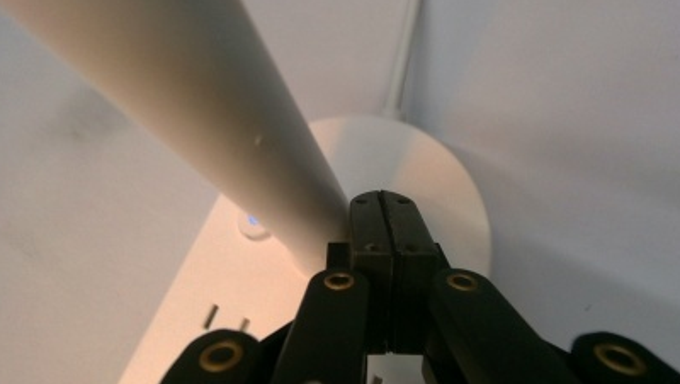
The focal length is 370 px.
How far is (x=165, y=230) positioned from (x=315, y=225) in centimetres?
12.5

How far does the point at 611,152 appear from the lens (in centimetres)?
13.8

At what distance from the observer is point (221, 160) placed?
57 mm

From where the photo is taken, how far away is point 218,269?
0.124m

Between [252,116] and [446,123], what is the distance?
124 millimetres

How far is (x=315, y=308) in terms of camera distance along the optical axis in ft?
0.201

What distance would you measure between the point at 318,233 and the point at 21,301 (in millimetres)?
184

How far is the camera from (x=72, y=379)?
0.501 ft

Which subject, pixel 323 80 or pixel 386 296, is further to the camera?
pixel 323 80

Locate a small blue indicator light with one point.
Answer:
(250, 220)

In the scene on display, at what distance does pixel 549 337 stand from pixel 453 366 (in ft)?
0.254

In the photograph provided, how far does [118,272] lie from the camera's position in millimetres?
170

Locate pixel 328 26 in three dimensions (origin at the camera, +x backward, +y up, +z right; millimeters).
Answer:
(-203, 91, -6)

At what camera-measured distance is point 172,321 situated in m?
0.120

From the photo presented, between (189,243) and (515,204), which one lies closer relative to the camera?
(515,204)

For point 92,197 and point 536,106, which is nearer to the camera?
point 536,106

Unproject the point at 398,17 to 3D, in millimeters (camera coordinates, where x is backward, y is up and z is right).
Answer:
(-193, 91, 31)

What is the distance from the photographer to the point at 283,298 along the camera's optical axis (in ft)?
0.375
